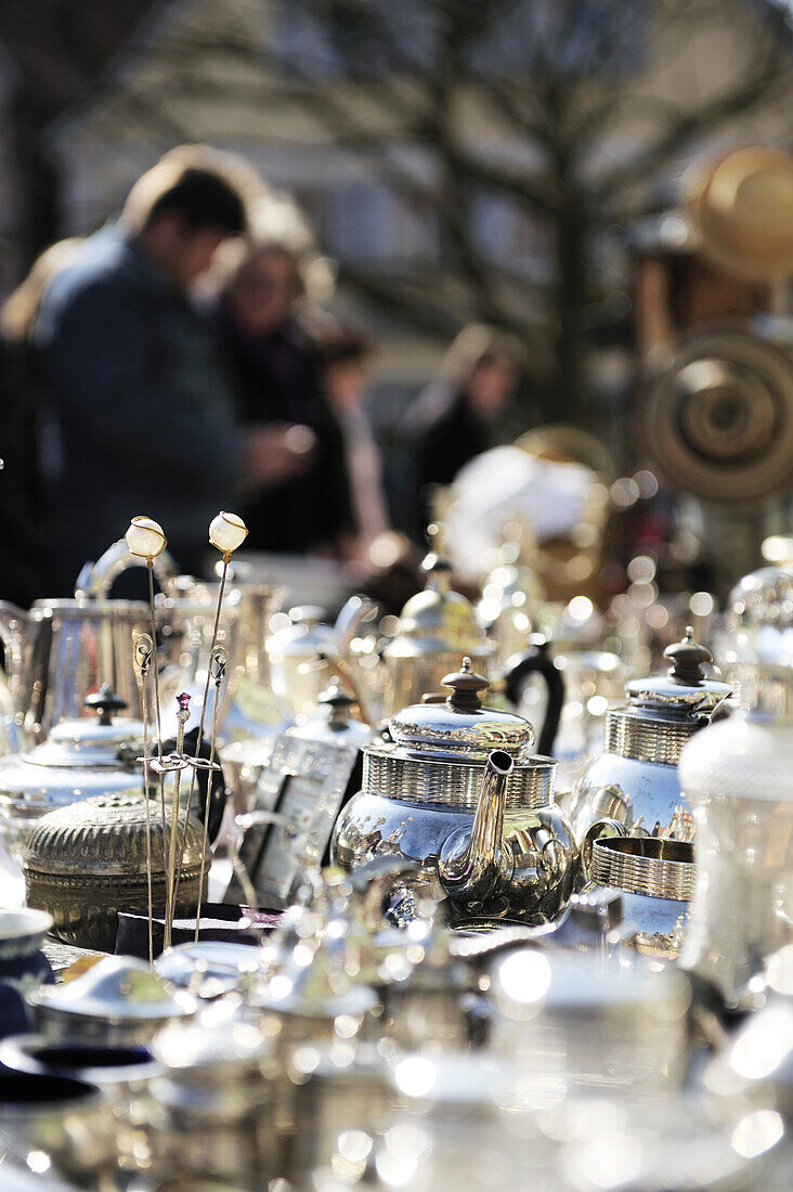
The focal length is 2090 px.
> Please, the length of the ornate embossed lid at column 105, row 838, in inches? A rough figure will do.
~4 in
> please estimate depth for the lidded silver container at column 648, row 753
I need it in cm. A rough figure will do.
~132 cm
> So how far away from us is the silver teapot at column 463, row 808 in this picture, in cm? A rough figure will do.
~125 cm
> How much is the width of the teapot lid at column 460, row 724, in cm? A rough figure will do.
~9 cm
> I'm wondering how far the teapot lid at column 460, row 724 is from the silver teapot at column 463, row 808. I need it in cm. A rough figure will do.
~5 cm
